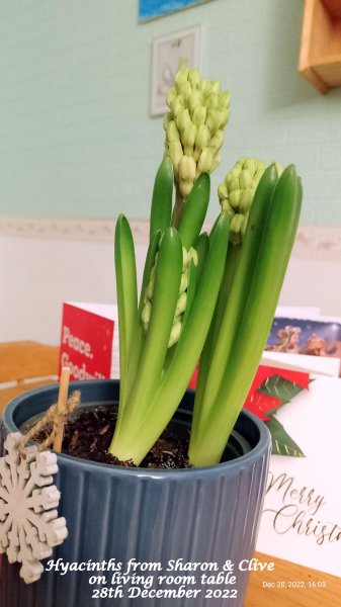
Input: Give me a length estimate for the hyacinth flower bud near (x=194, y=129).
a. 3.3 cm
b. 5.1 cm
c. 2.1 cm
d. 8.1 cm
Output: d. 8.1 cm
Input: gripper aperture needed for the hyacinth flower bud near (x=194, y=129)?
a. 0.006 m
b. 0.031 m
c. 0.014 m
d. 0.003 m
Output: b. 0.031 m
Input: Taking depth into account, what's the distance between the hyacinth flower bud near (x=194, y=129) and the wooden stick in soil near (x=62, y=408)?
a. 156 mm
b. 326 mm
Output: a. 156 mm
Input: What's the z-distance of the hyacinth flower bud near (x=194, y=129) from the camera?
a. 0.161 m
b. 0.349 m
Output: b. 0.349 m
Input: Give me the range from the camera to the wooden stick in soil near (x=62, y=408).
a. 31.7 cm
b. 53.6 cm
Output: a. 31.7 cm
